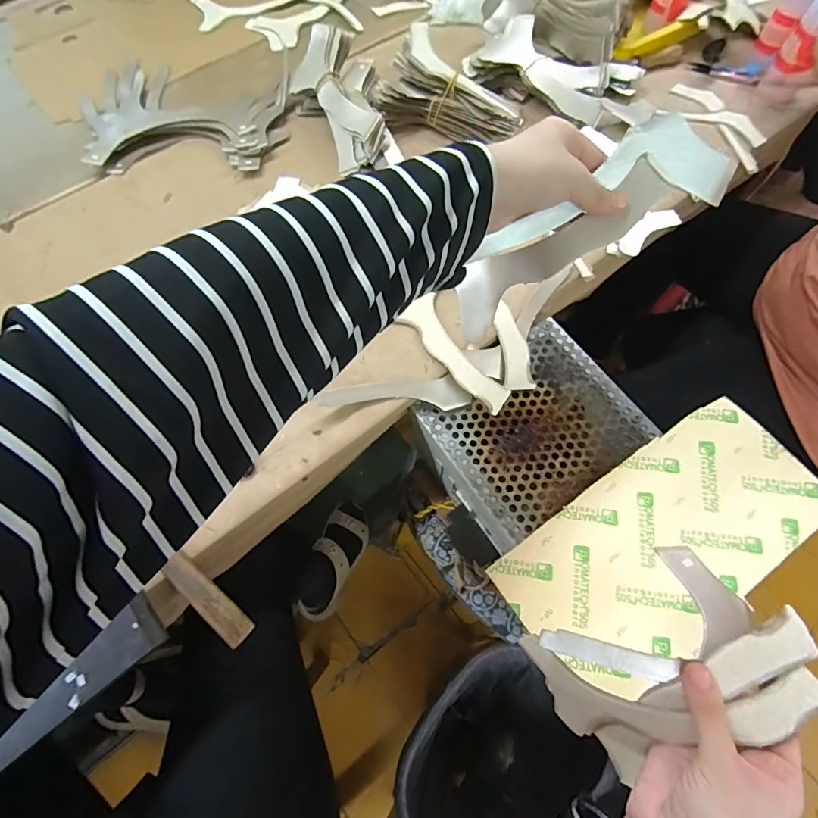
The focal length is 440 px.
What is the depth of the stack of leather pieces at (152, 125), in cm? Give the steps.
Opposite edges: (82, 110), (285, 110)
True size: about 28.9 cm
Size in the image = 285 - 82 = 203 px
Depth = focal length * true size / size in the image = 440 * 28.9 / 203 = 62.6 cm
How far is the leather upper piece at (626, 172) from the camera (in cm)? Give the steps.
Opposite edges: (460, 314), (730, 157)
True size: about 23.9 cm
Size in the image = sqrt((730 - 460)^2 + (314 - 157)^2) = 312 px
Depth = focal length * true size / size in the image = 440 * 23.9 / 312 = 33.7 cm
